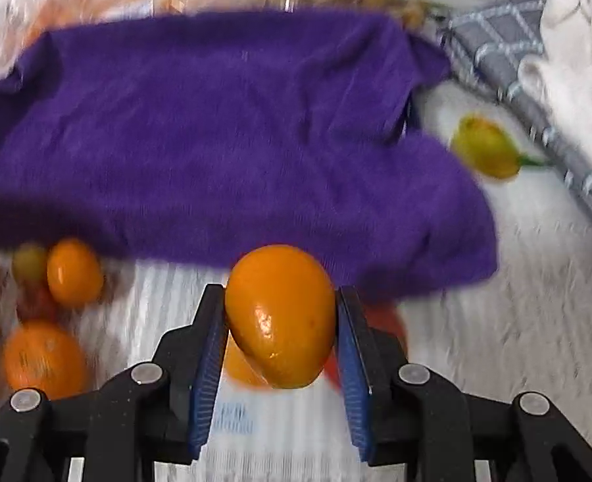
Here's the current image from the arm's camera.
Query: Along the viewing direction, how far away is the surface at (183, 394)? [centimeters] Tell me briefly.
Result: Close to 7.5 centimetres.
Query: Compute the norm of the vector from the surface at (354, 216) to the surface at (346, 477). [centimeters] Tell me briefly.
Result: ~11.1 centimetres
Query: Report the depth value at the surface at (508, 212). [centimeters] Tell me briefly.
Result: Approximately 21.5 centimetres.
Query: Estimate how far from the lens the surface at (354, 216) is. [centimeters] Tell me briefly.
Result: 17.2 centimetres or so.
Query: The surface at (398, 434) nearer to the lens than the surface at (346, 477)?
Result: yes
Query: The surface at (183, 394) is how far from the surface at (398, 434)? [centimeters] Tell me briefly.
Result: About 4.3 centimetres apart.
